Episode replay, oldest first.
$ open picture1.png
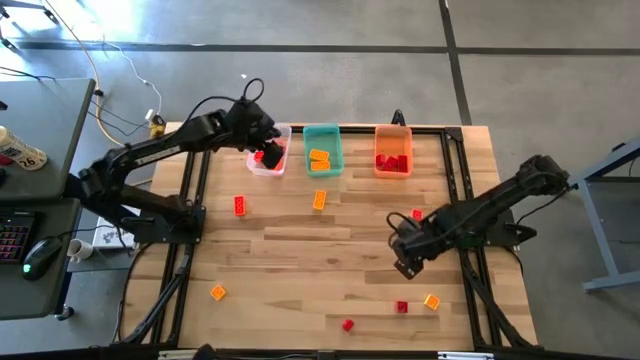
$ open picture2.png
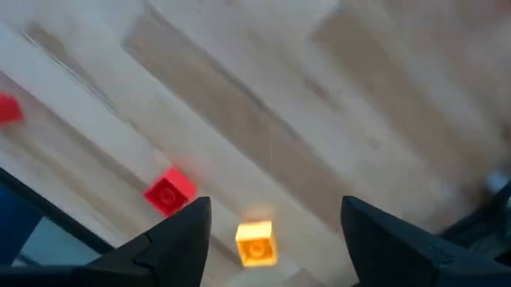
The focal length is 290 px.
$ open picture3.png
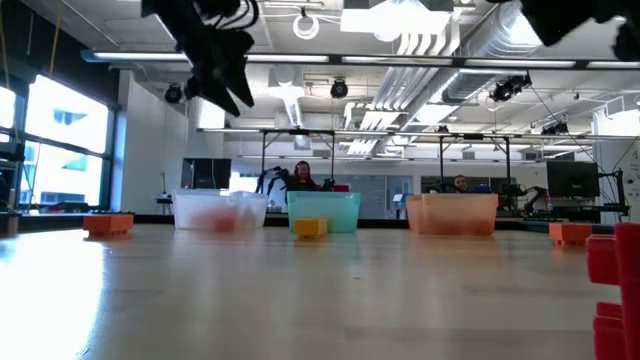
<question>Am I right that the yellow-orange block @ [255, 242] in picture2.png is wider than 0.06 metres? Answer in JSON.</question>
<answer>{"value": false}</answer>
